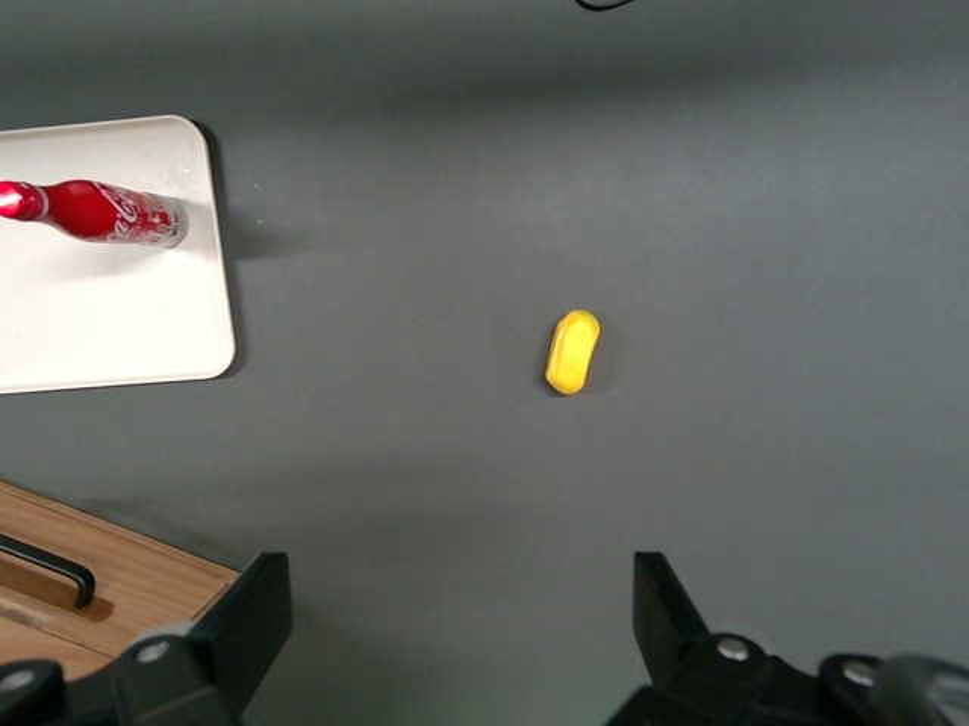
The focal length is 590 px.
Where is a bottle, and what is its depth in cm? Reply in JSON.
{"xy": [96, 210], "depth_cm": 47.7}
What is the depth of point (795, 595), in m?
0.632
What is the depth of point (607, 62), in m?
0.561
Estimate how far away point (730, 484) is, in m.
0.616
